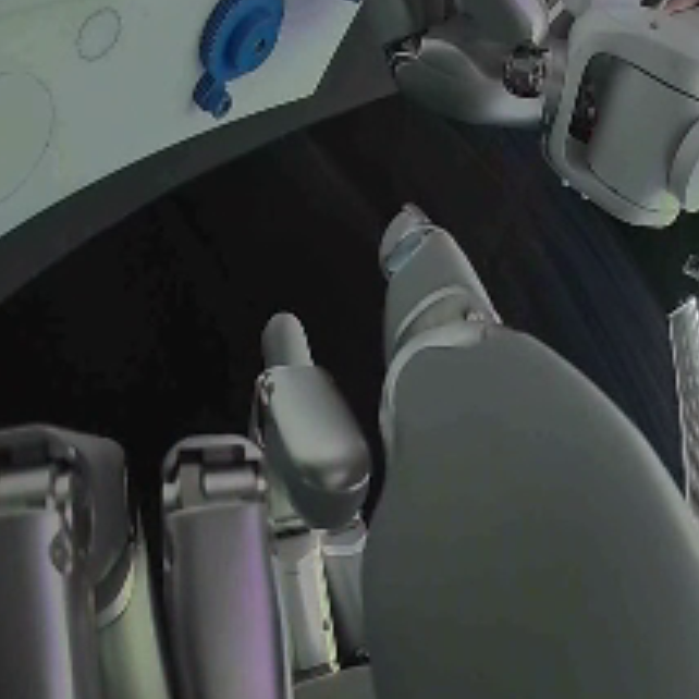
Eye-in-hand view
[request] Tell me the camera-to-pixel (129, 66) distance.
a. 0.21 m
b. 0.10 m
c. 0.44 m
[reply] a.
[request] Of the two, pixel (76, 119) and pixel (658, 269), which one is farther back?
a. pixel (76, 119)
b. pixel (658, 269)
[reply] b.
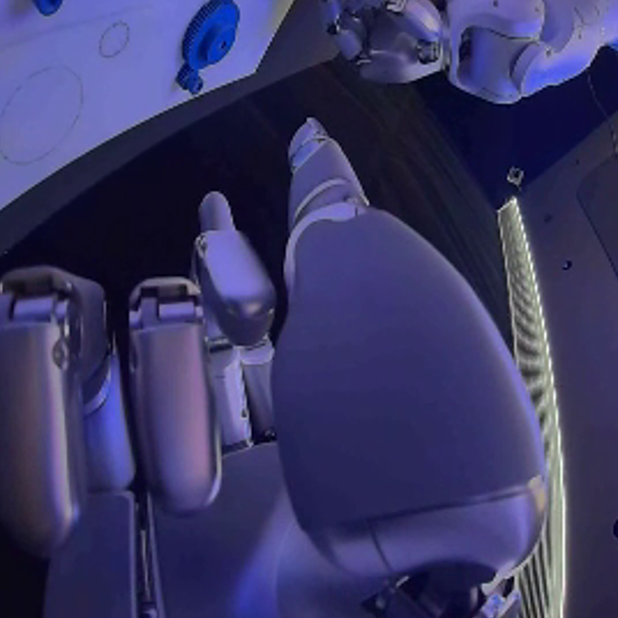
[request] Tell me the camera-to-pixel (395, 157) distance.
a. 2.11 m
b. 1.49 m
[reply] b.
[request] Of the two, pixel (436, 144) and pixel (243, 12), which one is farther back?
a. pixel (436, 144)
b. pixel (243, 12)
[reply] a.
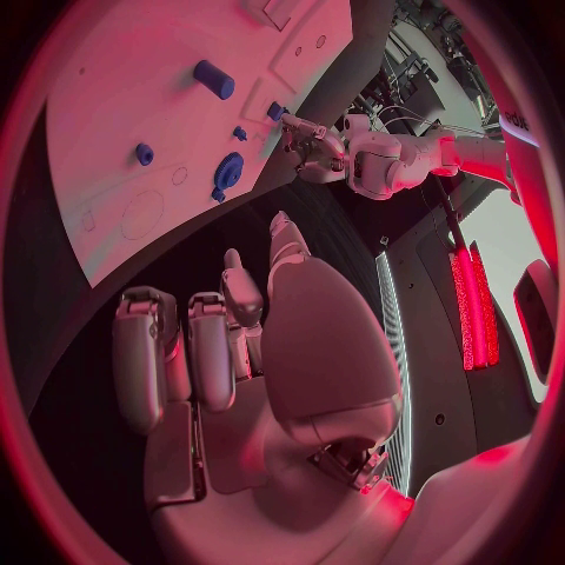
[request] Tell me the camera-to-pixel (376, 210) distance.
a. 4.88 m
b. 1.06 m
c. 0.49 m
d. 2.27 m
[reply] d.
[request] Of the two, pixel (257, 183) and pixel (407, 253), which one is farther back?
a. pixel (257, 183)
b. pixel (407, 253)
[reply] b.
